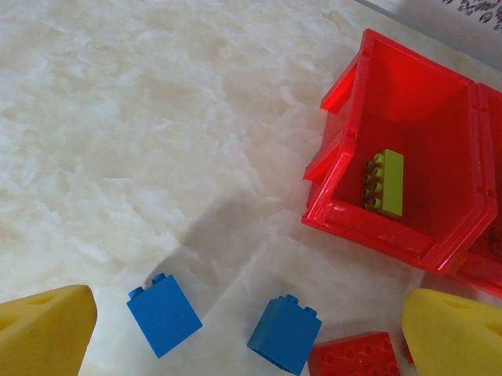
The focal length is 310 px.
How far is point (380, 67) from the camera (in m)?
0.29
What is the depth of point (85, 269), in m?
0.22
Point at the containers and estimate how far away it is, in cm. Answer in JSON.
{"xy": [369, 223], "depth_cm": 24.3}
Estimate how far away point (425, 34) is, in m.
0.46
